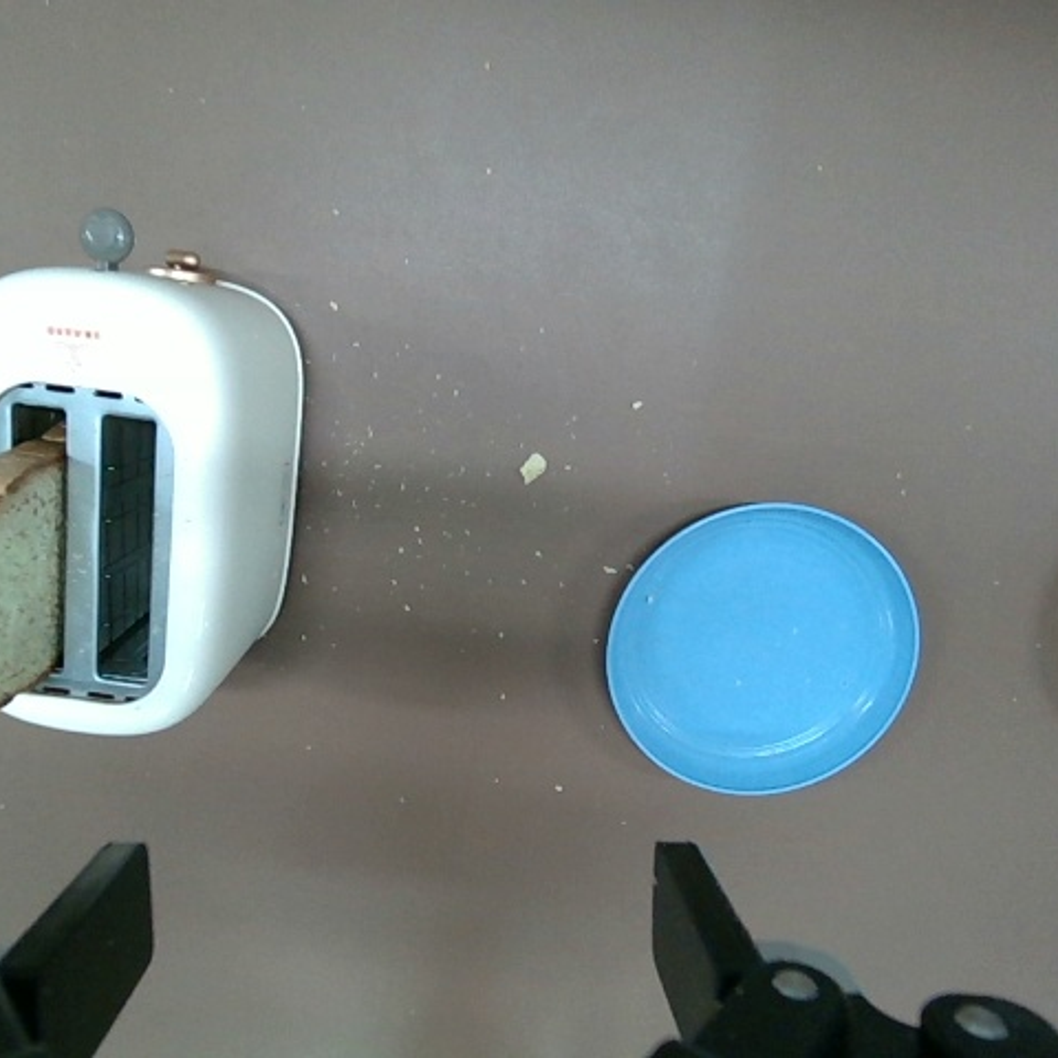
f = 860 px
Q: the toaster at (166, 369) or the blue plate at (763, 638) nearer to camera
A: toaster
Q: Width across the blue plate at (763, 638), please. Give it in centimeters. Digits only.
A: 19.6
Q: What's the spatial distance between the toaster at (166, 369) and the blue plate at (763, 638)? Give it in centimeters. Digits only.
A: 40.0
